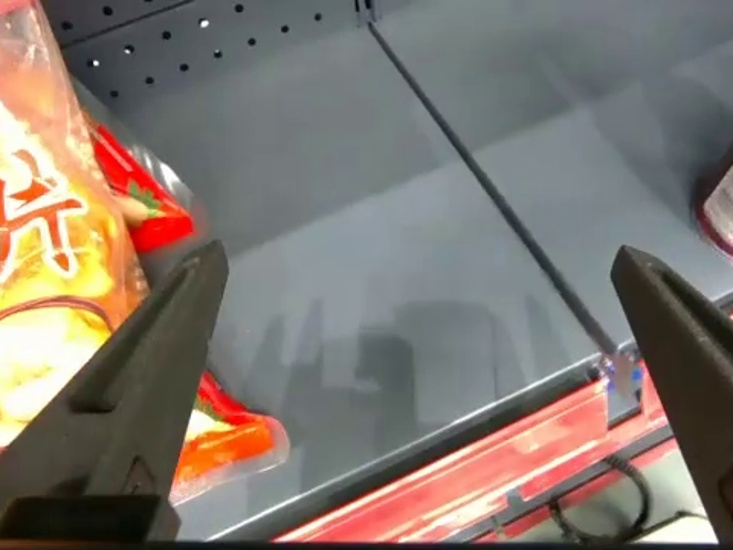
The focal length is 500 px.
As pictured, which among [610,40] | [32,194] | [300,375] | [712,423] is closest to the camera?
[712,423]

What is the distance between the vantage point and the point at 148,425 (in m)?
0.09

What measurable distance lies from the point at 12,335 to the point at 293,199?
0.499 ft

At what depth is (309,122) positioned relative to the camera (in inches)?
12.69

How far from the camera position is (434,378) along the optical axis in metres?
0.23

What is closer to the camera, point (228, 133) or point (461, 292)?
point (461, 292)

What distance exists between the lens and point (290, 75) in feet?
1.13

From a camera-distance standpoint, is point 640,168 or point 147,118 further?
point 147,118

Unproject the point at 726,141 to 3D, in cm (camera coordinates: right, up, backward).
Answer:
(19.9, 7.4, -27.2)

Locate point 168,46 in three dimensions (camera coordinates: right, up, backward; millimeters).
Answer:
(-127, 147, -332)

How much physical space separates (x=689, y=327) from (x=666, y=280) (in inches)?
0.66

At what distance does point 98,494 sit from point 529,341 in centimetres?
19.6

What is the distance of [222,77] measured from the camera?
13.96 inches

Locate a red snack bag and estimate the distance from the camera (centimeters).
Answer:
(3, 291), 18.7 centimeters

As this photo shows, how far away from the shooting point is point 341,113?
0.32m

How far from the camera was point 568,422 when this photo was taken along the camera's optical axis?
22.0 cm

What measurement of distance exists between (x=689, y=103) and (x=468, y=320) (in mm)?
192

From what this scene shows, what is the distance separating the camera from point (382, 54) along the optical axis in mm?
346
